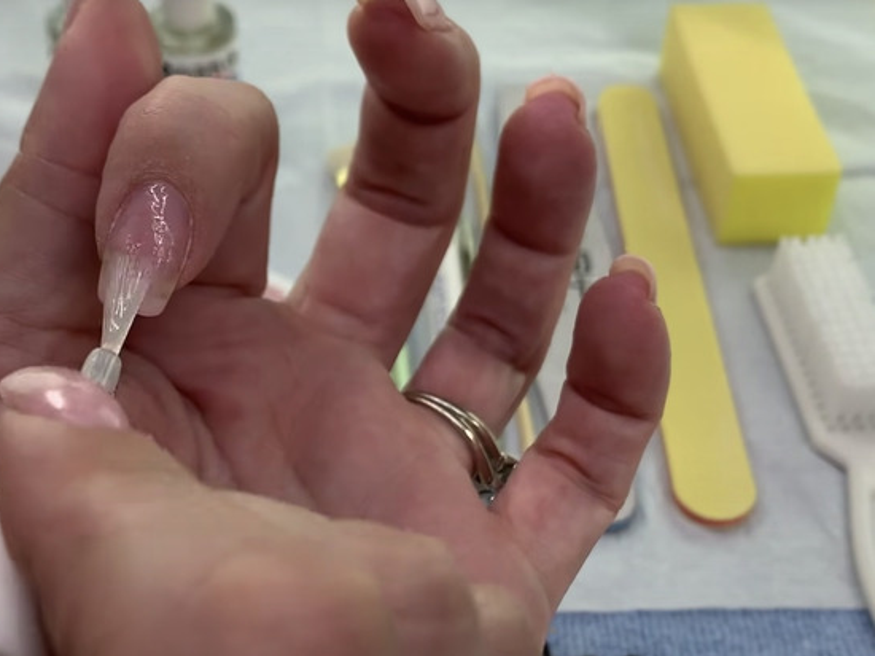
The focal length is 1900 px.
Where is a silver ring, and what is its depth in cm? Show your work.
Location: (476, 441)
Edges: (419, 390), (505, 481)
Span in the image = √((505 - 419)² + (481 - 390)²) = 125 px
Physical span ≈ 1.9 cm
Depth = focal length × physical span / span in the image = 1900 × 1.9 / 125 = 28.9 cm
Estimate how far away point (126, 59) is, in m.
0.273
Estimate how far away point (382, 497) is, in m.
0.271
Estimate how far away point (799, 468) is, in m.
0.344
